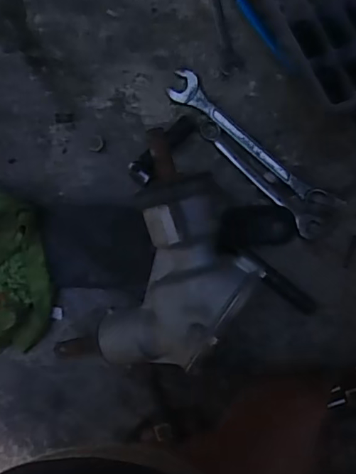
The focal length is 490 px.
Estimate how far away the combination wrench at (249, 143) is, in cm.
49.9
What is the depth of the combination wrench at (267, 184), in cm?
49.4
